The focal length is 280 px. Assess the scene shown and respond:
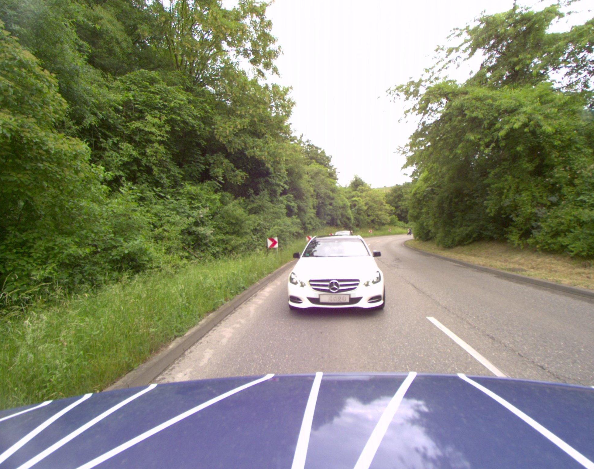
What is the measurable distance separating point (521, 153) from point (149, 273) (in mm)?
11781

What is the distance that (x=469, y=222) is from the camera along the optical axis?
1538 centimetres

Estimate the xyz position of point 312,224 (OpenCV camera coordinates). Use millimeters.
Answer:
(1904, -1169, 32401)

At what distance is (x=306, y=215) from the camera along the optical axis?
29.9 m

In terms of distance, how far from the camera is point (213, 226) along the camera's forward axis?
36.5ft

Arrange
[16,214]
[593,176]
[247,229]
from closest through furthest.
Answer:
1. [16,214]
2. [593,176]
3. [247,229]

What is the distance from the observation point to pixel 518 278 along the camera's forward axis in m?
7.68

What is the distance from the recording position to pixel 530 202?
30.5 feet

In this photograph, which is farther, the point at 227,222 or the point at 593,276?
the point at 227,222

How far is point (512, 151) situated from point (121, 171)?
1330 centimetres

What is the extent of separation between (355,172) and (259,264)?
57.4m

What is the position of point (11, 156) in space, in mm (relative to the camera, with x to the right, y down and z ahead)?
(-3485, -962, 3722)

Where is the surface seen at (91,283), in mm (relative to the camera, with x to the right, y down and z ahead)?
(-4214, 1025, 6128)

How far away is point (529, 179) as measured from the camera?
30.7 ft

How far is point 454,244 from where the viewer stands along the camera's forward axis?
1677 centimetres

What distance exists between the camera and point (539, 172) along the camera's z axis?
9896 mm

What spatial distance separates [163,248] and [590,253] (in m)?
12.3

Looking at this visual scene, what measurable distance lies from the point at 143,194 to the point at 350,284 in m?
7.42

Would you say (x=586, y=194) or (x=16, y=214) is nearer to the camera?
(x=16, y=214)

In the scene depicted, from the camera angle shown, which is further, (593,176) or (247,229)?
(247,229)

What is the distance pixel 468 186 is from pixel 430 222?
6.81 meters

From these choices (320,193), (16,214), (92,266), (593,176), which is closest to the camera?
(16,214)

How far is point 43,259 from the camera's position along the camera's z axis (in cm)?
439
